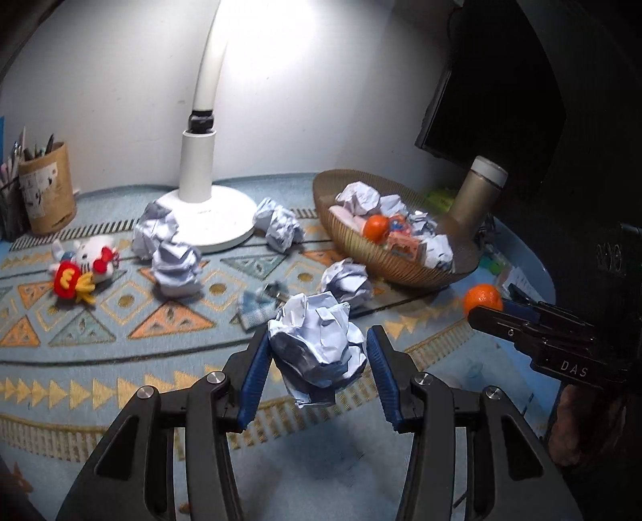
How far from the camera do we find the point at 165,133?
0.283 m

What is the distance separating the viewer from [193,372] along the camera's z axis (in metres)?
0.165

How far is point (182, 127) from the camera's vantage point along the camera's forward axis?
0.956ft

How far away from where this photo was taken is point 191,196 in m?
0.302

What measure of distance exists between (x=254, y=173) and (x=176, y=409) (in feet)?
1.340

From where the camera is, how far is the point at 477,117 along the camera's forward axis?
1.141ft

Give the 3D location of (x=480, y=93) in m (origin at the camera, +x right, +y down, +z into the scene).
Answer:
(0.315, -0.338, 0.308)

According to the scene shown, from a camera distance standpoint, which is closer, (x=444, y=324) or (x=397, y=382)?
(x=397, y=382)

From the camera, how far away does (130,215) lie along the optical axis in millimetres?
277

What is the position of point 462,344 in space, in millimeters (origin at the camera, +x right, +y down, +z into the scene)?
(185, 99, 264)

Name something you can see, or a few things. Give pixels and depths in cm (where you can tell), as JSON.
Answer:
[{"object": "plush toy", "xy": [84, 264]}, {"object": "woven brown basket", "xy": [385, 260], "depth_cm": 24.5}, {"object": "checked cloth bow", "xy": [257, 309], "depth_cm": 21.6}, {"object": "tan flask", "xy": [478, 192], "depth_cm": 34.2}, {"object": "pen holder", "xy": [48, 192]}, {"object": "white desk lamp", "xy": [201, 192], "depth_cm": 30.5}]

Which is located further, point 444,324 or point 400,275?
point 444,324

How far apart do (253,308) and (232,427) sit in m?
0.158

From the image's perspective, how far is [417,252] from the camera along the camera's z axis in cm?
27.6

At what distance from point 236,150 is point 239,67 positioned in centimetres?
14.3

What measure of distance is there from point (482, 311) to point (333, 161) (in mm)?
400

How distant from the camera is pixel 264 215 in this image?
29.4cm

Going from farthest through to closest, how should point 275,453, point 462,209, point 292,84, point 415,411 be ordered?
1. point 462,209
2. point 292,84
3. point 275,453
4. point 415,411
